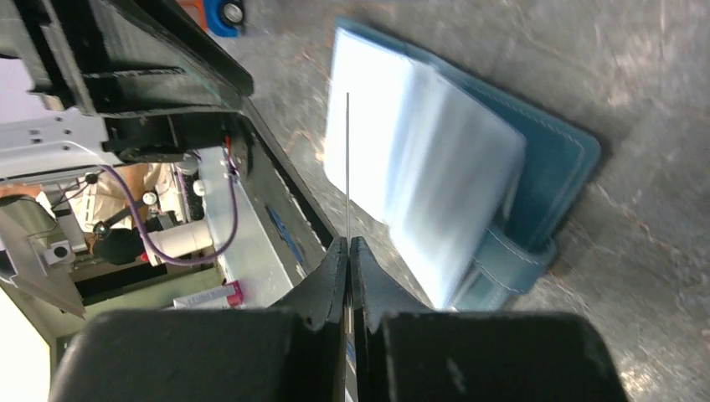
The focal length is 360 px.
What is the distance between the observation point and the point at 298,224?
37.7 centimetres

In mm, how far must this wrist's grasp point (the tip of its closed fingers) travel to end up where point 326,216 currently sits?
167

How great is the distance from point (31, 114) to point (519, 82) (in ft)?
1.642

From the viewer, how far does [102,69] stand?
0.197 metres

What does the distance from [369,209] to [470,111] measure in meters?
0.099

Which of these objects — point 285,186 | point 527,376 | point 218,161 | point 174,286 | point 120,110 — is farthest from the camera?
point 174,286

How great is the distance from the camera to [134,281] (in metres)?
6.039

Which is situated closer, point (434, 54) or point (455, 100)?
point (455, 100)

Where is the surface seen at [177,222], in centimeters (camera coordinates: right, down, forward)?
(-73.1, 8.3, 150.1)

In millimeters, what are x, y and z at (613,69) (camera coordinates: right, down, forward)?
(79, -40, 108)

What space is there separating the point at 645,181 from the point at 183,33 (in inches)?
9.33

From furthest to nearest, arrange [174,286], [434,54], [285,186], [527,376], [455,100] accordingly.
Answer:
[174,286], [285,186], [434,54], [455,100], [527,376]

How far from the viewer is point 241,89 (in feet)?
0.765

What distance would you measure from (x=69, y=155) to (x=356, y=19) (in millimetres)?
388

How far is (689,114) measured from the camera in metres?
0.096

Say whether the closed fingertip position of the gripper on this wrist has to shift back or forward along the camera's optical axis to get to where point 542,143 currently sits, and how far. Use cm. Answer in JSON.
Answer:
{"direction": "back", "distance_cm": 2.2}

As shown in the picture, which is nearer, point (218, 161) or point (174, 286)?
point (218, 161)

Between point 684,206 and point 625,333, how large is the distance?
0.160 ft

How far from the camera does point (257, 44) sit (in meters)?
0.366

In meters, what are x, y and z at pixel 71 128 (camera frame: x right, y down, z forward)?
(-0.325, -0.085, 0.413)

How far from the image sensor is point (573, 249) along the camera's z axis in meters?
0.132

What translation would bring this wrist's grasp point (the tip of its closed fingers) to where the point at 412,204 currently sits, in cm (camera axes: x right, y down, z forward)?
(3.1, -1.6, 3.3)

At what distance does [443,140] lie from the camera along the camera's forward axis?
156mm

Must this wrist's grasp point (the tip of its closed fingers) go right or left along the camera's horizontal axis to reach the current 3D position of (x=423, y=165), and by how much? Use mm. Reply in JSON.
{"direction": "right", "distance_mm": 34}

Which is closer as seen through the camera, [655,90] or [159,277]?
[655,90]

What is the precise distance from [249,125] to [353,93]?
0.272 m

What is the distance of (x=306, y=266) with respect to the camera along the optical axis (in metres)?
0.382
